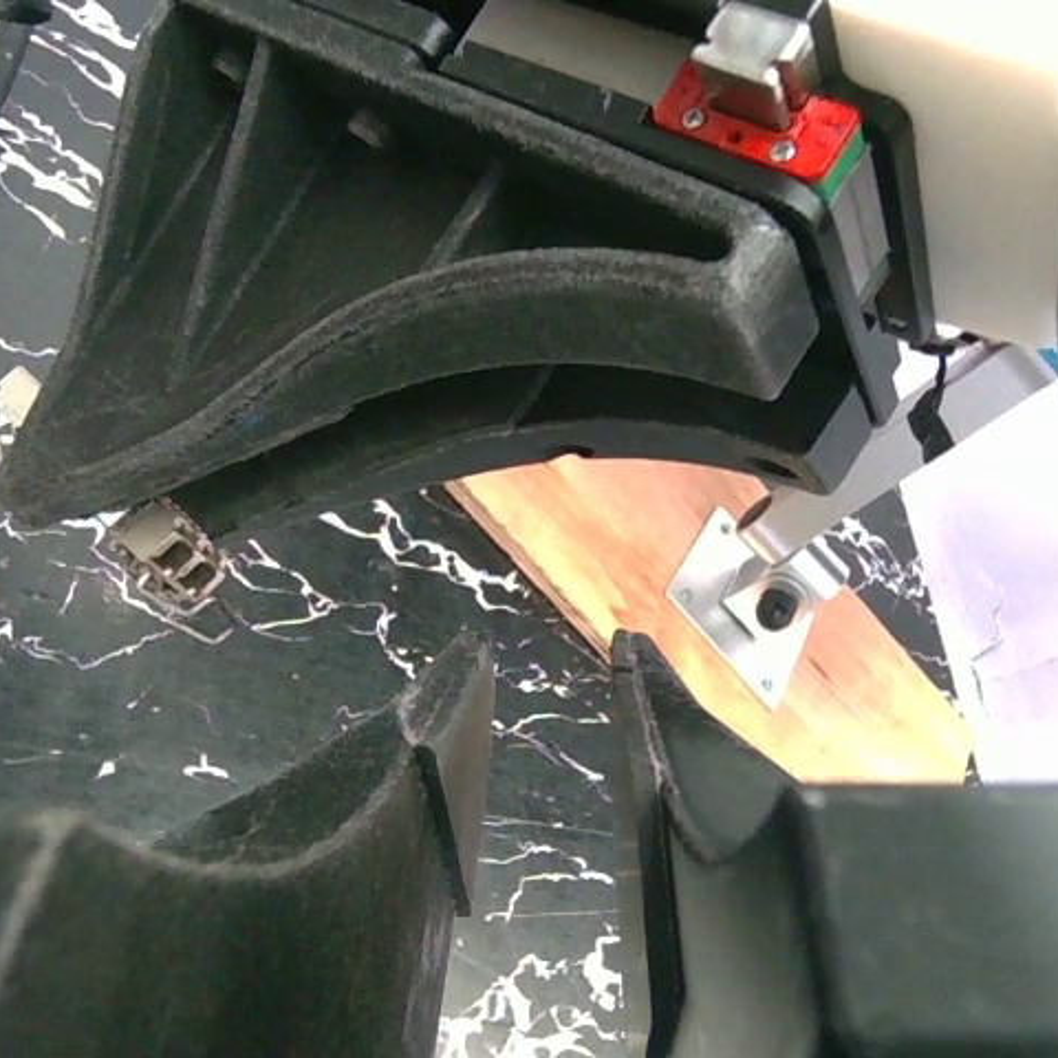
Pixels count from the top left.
> Splitting the photo down the middle, which half would be wrong to throw away if the silver metal bracket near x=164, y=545 is needed, left or right?
left
> If the robot was trying to centre the silver metal bracket, did its aim overshoot to the left?
no
